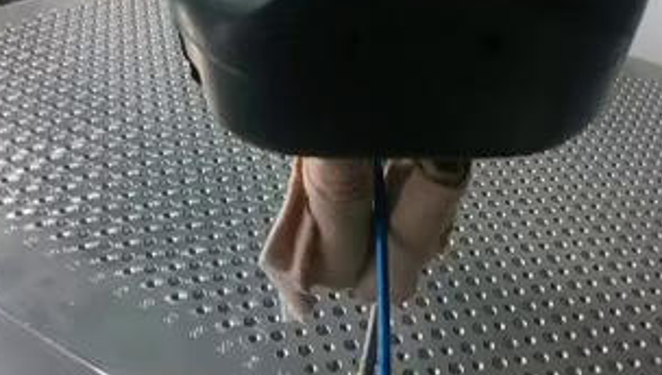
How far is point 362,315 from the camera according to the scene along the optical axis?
41.3cm

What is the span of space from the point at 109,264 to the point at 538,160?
37.7cm

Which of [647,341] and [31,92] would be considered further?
[31,92]

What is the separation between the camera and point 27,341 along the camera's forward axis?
14.60 inches

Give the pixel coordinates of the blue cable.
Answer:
(384,373)

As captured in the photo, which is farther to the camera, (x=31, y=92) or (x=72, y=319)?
(x=31, y=92)

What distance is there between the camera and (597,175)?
58.5cm

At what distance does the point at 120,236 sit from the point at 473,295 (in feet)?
0.80

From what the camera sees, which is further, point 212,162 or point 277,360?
point 212,162

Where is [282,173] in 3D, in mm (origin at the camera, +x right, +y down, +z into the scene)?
(-40, -11, 538)

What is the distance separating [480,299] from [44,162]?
0.34 meters

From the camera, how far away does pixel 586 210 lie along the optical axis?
53.6 centimetres

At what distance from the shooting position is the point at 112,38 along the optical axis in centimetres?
72.1

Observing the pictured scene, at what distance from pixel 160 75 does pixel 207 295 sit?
318 mm

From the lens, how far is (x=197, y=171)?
1.732 feet

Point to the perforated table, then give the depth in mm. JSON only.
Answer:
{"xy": [571, 267], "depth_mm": 473}

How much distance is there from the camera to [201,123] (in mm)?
592

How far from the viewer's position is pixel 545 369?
0.39 metres

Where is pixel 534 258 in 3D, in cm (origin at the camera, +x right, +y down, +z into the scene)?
(14.8, 5.2, 47.9)
